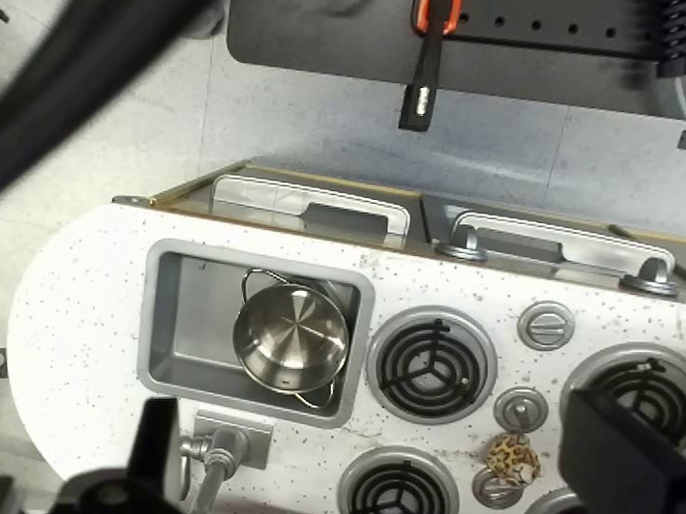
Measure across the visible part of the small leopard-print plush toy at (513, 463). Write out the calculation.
Physical span ≈ 5.8 cm
Edge pixels: (498, 437), (526, 484)
Span in the image = √((526 − 498)² + (484 − 437)²) = 55 px
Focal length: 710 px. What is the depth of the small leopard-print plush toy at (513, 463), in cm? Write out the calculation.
Depth = focal length × physical span ÷ span in the image = 710 × 5.8 ÷ 55 = 74.9 cm
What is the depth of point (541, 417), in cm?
74.9
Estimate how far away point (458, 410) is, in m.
0.762
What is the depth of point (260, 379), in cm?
82.1
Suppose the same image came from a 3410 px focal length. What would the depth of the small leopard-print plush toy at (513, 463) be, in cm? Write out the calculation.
Depth = focal length × physical span ÷ span in the image = 3410 × 5.8 ÷ 55 = 359.6 cm
